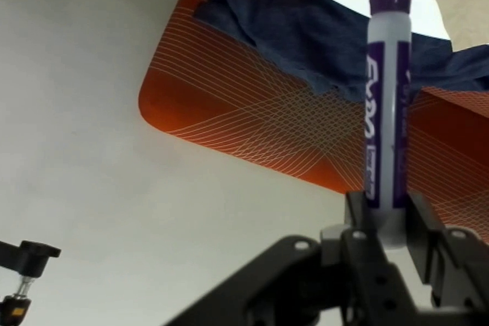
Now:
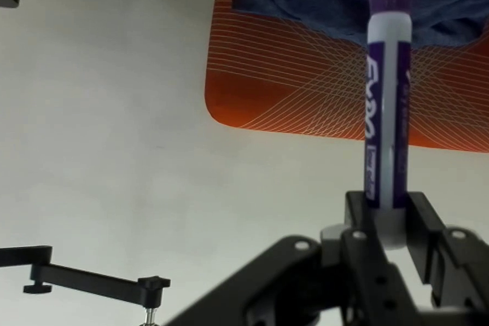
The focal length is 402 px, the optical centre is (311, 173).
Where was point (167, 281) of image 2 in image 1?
[56, 251]
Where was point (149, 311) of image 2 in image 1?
[25, 280]
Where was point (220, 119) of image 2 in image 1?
[149, 119]
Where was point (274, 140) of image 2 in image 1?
[201, 156]
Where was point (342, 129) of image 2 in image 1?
[271, 159]
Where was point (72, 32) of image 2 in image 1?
out of view
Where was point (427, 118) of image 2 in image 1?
[351, 167]
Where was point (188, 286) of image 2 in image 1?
[60, 294]
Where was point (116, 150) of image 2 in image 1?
[20, 123]
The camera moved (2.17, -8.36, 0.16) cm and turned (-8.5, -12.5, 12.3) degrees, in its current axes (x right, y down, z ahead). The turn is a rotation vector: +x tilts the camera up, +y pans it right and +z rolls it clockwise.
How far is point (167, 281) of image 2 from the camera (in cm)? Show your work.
Same point in image 1: (56, 251)
Lens distortion: small
Corrected for the turn = (56, 251) rotated by (8.5, 12.5, -12.3) degrees = (183, 223)
Disparity in y = 223 - 281 = -58 px
Pixels from centre = 223 - 173 = 50 px
Depth = (focal length × move down - pixels from centre × move ahead) / disparity = (402 × (-8.36) - 50 × 0.16) / (-58) = (-3360.72 - 8) / (-58) = -3368.72 / (-58) = 58.1 cm
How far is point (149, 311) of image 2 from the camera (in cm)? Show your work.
Same point in image 1: (25, 280)
Lens distortion: small
Corrected for the turn = (25, 280) rotated by (8.5, 12.5, -12.3) degrees = (166, 252)
Disparity in y = 252 - 311 = -59 px
Pixels from centre = 252 - 173 = 79 px
Depth = (focal length × move down - pixels from centre × move ahead) / disparity = (402 × (-8.36) - 79 × 0.16) / (-59) = (-3360.72 - 12.64) / (-59) = -3373.36 / (-59) = 57.2 cm
